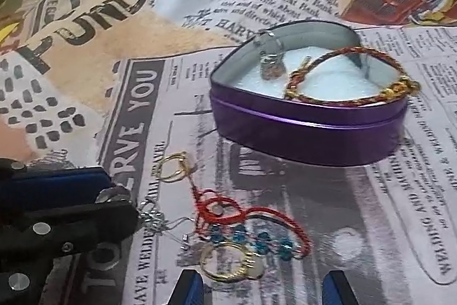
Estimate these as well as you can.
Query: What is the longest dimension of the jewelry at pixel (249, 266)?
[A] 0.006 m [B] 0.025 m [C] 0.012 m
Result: B
